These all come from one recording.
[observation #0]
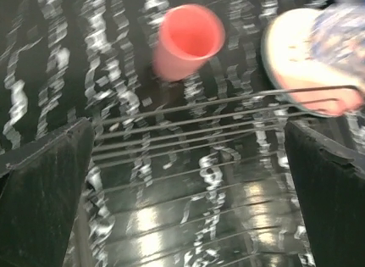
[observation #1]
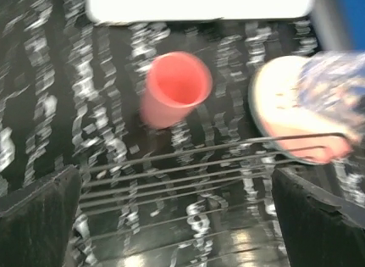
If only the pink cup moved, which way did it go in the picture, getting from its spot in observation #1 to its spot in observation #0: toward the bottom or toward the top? Toward the top
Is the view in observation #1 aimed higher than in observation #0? Yes
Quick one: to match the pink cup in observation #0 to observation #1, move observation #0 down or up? Down
